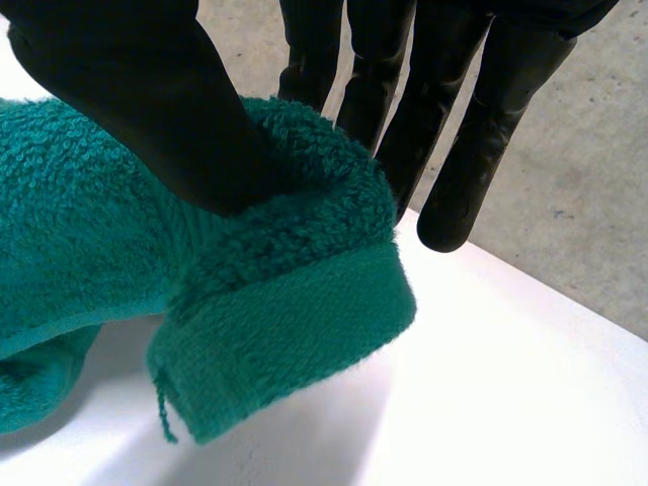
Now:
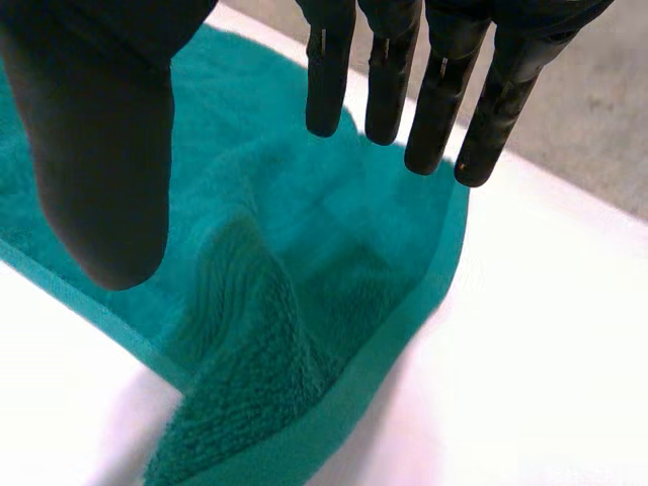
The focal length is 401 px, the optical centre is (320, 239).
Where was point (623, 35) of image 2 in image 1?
[575, 158]
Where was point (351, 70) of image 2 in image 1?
hidden
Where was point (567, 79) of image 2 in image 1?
[532, 190]
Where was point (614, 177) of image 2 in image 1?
[581, 278]
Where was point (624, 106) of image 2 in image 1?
[583, 217]
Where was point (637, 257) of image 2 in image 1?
[611, 359]
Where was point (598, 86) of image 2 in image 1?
[560, 198]
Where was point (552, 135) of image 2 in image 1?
[523, 238]
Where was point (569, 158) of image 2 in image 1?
[539, 259]
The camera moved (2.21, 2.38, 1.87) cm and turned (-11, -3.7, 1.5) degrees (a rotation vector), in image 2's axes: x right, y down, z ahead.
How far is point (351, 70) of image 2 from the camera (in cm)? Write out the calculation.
Match in image 1: hidden, so can't triangulate
Depth: about 65.8 cm
